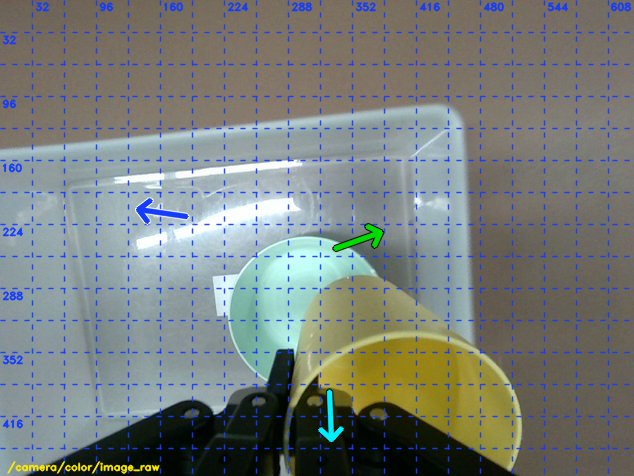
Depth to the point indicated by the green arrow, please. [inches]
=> 12.7 inches
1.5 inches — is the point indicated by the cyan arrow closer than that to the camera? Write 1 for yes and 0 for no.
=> 0
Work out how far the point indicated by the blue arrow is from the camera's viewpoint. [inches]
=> 12.9 inches
